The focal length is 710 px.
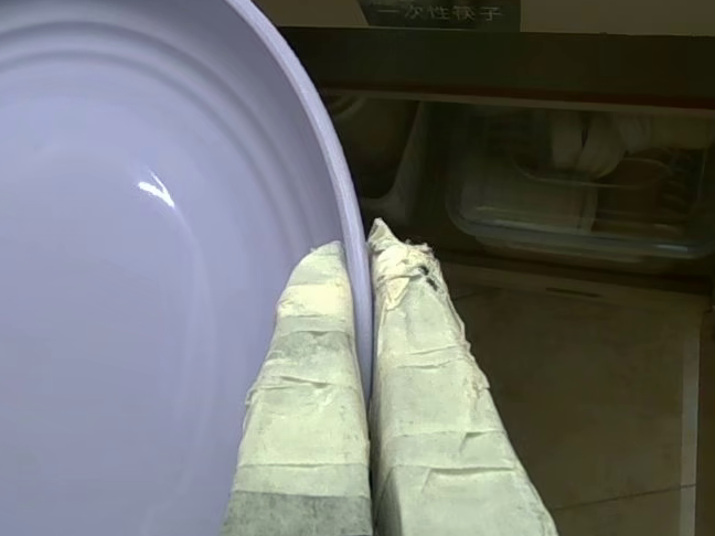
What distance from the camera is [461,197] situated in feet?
2.687

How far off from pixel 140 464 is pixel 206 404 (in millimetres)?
22

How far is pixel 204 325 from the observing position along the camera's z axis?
15.6 centimetres

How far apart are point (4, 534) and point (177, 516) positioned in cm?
4.6

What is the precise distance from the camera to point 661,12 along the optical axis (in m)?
0.266

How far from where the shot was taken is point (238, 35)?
0.144 meters

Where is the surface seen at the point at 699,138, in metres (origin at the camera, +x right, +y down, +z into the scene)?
(0.372, -0.141, 0.809)

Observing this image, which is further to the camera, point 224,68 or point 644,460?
point 644,460

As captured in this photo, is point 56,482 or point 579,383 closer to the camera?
point 56,482

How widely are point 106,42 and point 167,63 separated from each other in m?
0.018

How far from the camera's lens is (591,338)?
3.432ft

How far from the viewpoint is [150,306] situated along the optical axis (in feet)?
0.529

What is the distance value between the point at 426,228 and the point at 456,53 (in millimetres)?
421

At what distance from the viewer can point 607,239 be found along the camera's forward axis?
30.29 inches

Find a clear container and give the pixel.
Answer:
[590,181]

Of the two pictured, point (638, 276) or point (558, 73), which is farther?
point (638, 276)

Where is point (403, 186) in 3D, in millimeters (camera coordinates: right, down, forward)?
(55, -101, 907)

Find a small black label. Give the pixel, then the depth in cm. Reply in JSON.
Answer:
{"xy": [436, 11], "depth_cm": 28.5}

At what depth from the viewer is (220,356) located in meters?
0.154
